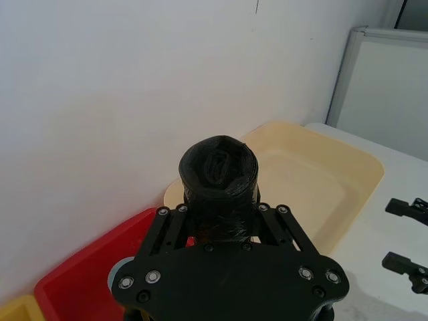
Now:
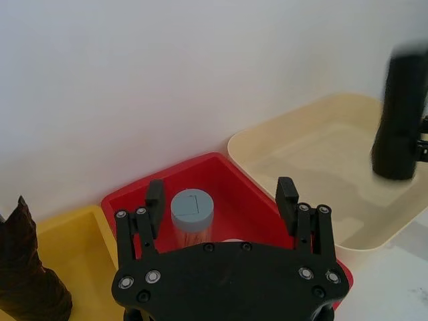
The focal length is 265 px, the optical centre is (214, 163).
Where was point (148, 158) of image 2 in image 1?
[79, 232]
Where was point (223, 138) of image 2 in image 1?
[159, 191]
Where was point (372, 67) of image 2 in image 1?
[291, 94]
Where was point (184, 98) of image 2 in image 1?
[107, 168]
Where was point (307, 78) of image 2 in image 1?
[231, 119]
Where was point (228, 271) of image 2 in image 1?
on the gripper
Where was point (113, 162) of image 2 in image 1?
[40, 247]
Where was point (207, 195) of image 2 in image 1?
hidden
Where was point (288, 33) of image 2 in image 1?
[202, 86]
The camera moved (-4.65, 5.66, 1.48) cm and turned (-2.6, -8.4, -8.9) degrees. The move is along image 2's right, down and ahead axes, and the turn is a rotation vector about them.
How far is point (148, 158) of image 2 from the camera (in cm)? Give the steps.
In image 1: (79, 232)
Lens distortion: small
Corrected for the turn = (79, 232) rotated by (2.6, 8.4, 8.9) degrees = (118, 198)
Disparity in y = 198 − 158 = 40 px
Pixels from centre = 198 − 163 = 35 px
Depth = (focal length × move down − pixels from centre × move ahead) / disparity = (265 × 5.66 − 35 × 1.48) / 40 = (1499.9 − 51.8) / 40 = 1448.1 / 40 = 36.2 cm
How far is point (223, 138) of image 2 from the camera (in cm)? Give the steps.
In image 1: (159, 191)
Lens distortion: small
Corrected for the turn = (159, 191) rotated by (2.6, 8.4, 8.9) degrees = (196, 173)
Disparity in y = 173 − 138 = 35 px
Pixels from centre = 173 − 163 = 10 px
Depth = (focal length × move down − pixels from centre × move ahead) / disparity = (265 × 5.66 − 10 × 1.48) / 35 = (1499.9 − 14.8) / 35 = 1485.1 / 35 = 42.4 cm
